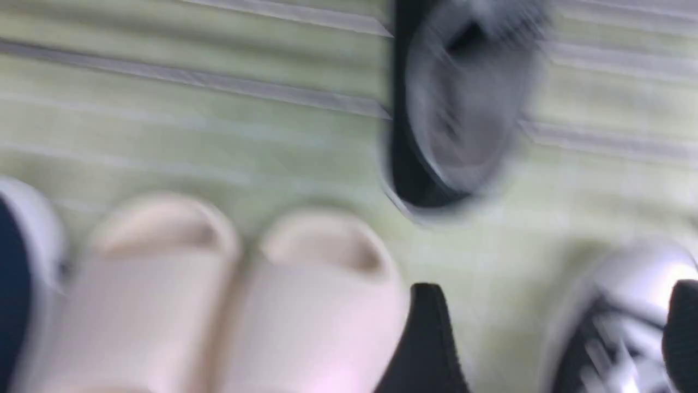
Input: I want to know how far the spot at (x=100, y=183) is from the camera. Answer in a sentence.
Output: Seen from the camera, the spot at (x=100, y=183) lies at a depth of 37.2 centimetres.
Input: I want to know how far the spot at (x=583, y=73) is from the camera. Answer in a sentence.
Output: Seen from the camera, the spot at (x=583, y=73) lies at a depth of 38.1 centimetres.
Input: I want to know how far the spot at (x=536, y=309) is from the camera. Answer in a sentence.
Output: Seen from the camera, the spot at (x=536, y=309) lies at a depth of 34.8 centimetres.
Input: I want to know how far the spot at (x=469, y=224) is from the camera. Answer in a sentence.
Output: Seen from the camera, the spot at (x=469, y=224) lies at a depth of 36.0 centimetres.
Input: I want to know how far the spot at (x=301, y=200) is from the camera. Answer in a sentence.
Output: Seen from the camera, the spot at (x=301, y=200) lies at a depth of 36.6 centimetres.
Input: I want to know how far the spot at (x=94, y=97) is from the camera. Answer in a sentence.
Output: Seen from the camera, the spot at (x=94, y=97) lies at a depth of 38.8 centimetres.
